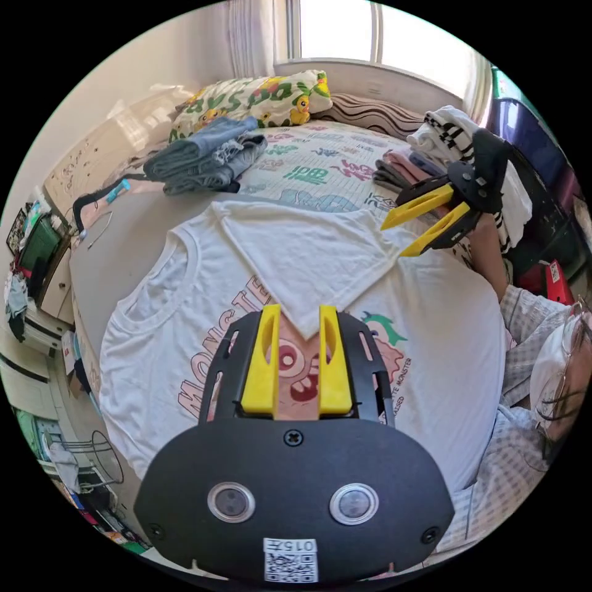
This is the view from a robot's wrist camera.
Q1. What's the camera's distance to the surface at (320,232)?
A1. approximately 32.1 centimeters

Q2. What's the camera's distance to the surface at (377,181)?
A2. approximately 42.6 centimeters

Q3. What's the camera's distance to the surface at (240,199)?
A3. approximately 39.6 centimeters

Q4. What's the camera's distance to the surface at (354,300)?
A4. approximately 26.1 centimeters

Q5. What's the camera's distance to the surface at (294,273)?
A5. approximately 28.6 centimeters

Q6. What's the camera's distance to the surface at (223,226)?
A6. approximately 33.5 centimeters

